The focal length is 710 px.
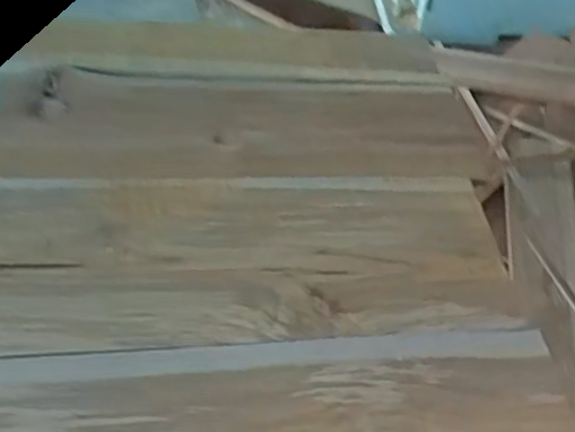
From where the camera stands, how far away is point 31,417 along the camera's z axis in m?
0.51

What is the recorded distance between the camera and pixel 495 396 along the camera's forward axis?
545 millimetres

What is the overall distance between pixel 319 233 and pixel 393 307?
0.11 m

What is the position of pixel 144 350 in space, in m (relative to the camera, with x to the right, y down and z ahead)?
(-0.112, 0.105, 0.556)

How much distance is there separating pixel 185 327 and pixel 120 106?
0.33 meters

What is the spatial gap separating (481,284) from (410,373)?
12.0cm

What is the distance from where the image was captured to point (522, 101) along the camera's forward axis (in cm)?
116.8

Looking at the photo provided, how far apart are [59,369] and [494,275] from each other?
37.7 centimetres

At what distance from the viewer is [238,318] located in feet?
1.91

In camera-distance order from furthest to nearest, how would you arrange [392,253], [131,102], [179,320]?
[131,102] > [392,253] > [179,320]

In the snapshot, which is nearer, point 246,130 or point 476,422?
point 476,422

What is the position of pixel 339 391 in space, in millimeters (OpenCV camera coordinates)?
(40, 134, 540)

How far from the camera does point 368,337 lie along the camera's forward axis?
1.890 feet

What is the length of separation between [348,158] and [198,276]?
8.63 inches

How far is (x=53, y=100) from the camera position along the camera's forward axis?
0.79m

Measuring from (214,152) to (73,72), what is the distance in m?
0.22

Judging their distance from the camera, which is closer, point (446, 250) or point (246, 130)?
point (446, 250)

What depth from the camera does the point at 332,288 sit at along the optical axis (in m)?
0.61

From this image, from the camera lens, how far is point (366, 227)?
0.67 m

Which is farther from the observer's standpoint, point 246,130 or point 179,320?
point 246,130

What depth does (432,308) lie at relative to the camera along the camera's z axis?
23.76 inches

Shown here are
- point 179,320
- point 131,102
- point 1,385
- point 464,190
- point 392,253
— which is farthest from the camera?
point 131,102

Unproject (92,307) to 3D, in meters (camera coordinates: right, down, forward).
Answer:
(-0.161, 0.075, 0.584)
